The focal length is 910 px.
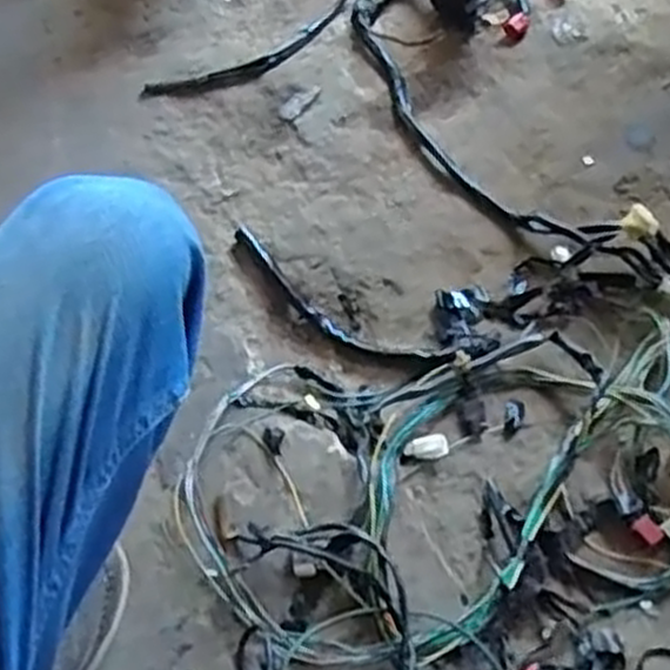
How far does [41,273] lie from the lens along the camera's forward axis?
16.92 inches

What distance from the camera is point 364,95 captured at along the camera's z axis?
0.954 m

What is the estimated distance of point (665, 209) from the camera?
907mm

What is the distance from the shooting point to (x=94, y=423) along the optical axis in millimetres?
449

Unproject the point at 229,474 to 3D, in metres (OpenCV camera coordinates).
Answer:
(-0.088, 0.115, 0.769)

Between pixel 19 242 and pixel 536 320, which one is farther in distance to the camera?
pixel 536 320

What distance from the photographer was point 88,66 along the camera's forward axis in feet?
3.161

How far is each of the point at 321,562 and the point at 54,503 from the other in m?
0.324

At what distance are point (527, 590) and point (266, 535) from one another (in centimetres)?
20.8

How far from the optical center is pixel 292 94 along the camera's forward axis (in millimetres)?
956

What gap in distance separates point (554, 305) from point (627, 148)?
0.675ft

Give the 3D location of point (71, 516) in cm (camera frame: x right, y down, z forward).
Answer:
(-13.0, 8.9, 45.4)

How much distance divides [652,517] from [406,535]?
19.8cm

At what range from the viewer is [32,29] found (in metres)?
0.970

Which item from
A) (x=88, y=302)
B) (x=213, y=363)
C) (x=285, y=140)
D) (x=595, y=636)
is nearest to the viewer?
(x=88, y=302)

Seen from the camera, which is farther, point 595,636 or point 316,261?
point 316,261

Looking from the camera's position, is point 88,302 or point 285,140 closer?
point 88,302

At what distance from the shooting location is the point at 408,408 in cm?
80.0

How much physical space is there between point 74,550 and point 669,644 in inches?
18.89

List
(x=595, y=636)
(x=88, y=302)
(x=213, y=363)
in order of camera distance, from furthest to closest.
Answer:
(x=213, y=363) → (x=595, y=636) → (x=88, y=302)

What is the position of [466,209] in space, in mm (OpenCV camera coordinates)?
(130, -125, 902)

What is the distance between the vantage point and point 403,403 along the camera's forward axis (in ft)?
2.628

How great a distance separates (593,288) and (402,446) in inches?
9.54
